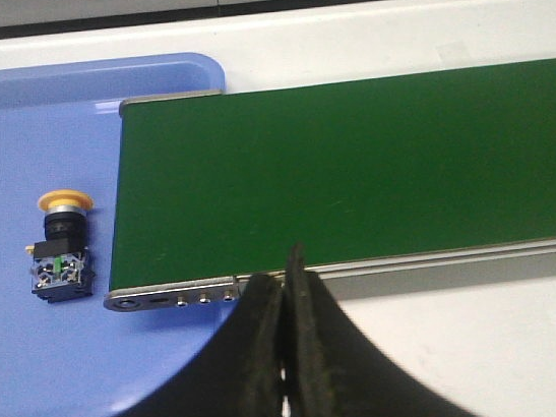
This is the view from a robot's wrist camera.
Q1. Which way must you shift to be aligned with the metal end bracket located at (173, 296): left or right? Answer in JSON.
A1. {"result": "left"}

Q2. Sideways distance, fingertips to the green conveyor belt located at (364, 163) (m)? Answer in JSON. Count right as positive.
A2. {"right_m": 0.058}

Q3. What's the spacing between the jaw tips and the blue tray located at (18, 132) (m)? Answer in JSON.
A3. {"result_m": 0.415}

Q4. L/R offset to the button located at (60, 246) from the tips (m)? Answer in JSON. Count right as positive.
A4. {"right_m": -0.154}

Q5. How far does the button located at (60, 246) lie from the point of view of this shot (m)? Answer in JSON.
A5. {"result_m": 0.357}

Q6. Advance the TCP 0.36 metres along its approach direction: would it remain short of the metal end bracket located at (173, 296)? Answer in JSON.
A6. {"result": false}

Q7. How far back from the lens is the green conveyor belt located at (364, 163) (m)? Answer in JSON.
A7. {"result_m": 0.340}

